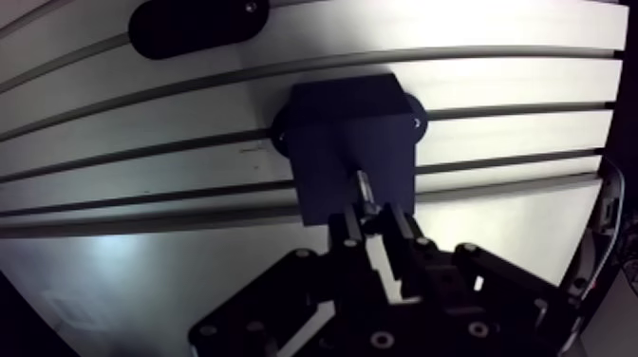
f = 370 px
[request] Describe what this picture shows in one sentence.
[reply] A black robot gripper holds a small shiny metal piece over a dark blue block on a pale, slotted metal surface.
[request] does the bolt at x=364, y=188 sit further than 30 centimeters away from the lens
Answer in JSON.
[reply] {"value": false}
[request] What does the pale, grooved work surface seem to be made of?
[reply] Metal
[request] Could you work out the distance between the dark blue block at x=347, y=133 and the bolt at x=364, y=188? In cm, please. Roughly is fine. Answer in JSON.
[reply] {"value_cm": 3}
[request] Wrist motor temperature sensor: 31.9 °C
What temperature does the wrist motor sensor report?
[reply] The wrist motor sensor reports 31.9 °C.
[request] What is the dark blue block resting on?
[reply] A slotted metal surface
